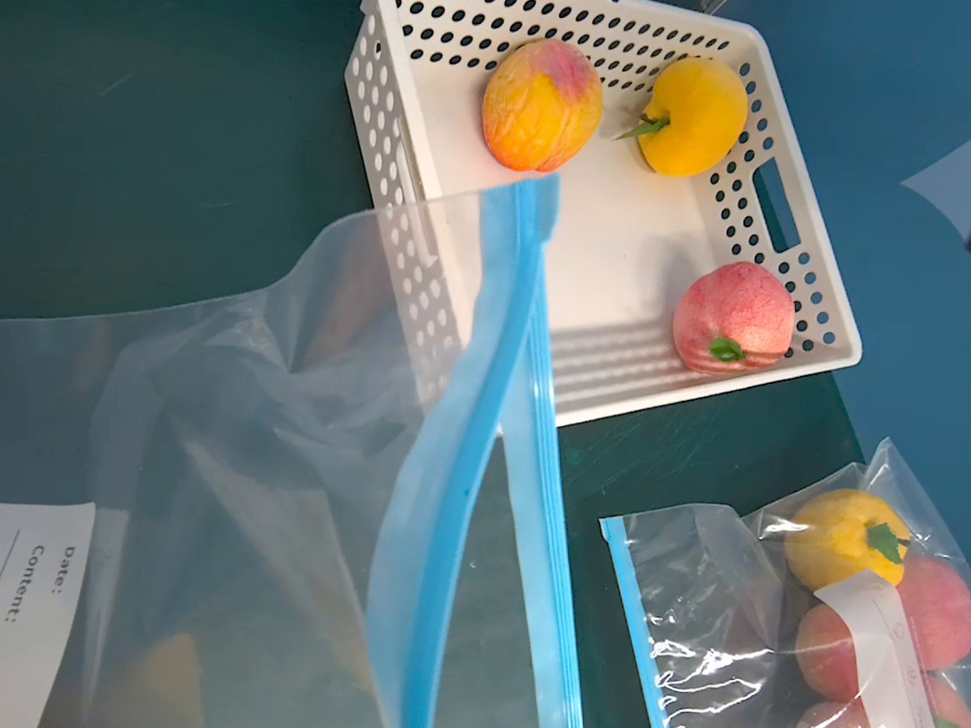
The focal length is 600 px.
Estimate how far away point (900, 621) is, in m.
0.382
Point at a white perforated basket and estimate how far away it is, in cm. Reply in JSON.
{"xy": [650, 230], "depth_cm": 46.9}
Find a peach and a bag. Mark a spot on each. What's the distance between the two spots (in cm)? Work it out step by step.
Peach: pixel (543, 104), depth ≈ 37.1 cm
Bag: pixel (805, 617), depth ≈ 39.3 cm
Offset in the image plane ≈ 35.2 cm
Depth offset = 39.3 - 37.1 = 2.2 cm
Straight-line distance = √(offset in the image plane² + depth offset²) = √(35.2² + 2.2²) = 35.3 cm
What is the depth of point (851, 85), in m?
0.520
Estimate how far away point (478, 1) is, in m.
0.358
